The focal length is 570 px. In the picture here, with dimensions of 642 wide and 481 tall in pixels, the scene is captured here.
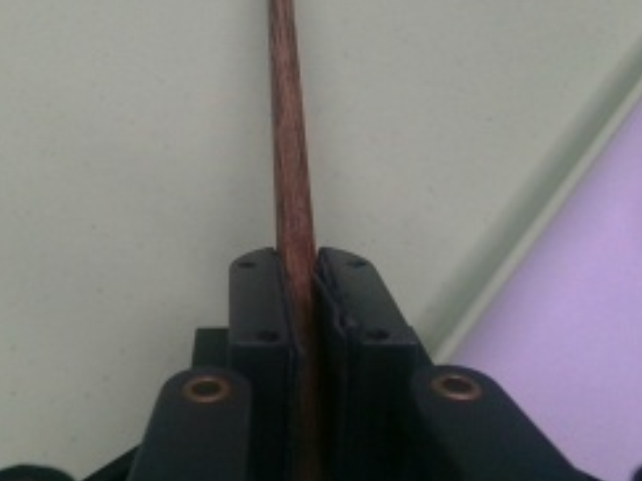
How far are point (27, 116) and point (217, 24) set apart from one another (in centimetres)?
5.8

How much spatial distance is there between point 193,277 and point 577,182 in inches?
3.59

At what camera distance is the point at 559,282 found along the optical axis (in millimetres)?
140

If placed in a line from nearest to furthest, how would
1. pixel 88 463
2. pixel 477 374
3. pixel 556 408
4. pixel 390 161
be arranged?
pixel 477 374 < pixel 88 463 < pixel 556 408 < pixel 390 161

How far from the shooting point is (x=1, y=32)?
0.476 ft

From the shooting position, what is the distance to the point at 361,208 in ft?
0.45

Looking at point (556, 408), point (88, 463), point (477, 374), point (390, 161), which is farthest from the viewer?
point (390, 161)

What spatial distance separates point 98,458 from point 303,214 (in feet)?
0.20

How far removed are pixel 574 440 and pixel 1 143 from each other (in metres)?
0.14

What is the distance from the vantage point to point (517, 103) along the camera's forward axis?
16.2cm

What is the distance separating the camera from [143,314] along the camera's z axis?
0.382 feet

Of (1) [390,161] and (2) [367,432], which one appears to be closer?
(2) [367,432]

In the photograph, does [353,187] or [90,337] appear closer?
[90,337]

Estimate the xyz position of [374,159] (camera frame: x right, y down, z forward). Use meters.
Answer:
(0.013, -0.020, 0.146)

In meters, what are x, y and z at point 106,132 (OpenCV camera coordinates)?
(-0.053, -0.027, 0.136)

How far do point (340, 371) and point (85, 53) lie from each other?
0.12 metres

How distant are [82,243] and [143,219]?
1.4 cm

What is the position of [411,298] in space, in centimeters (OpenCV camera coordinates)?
(2.0, 1.3, 12.9)

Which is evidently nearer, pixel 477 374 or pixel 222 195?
pixel 477 374

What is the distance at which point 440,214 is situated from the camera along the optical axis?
141 millimetres

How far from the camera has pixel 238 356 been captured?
0.07 meters

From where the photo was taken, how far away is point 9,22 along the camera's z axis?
0.483ft

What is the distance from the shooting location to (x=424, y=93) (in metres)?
0.16
